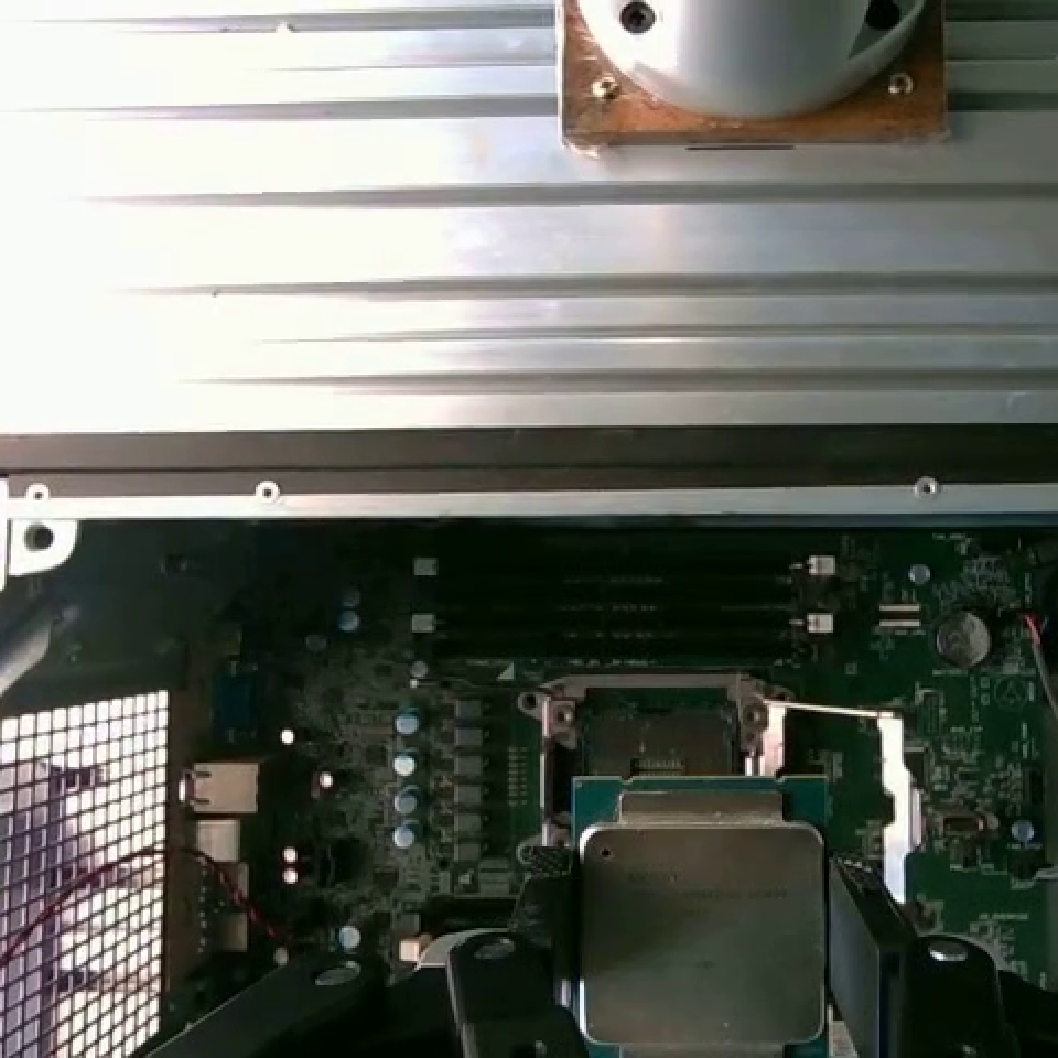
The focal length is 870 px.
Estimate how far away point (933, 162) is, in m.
0.359
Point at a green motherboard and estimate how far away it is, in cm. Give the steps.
Position in the image: (389, 673)
Edges: (214, 736), (1042, 757)
Apparent size = √((1042 - 214)² + (757 - 736)²) = 828 px
Real size ≈ 30.5 cm
Depth = focal length · real size / apparent size = 870 · 30.5 / 828 = 32.0 cm
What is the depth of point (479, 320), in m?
0.361
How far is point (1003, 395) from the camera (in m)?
0.353
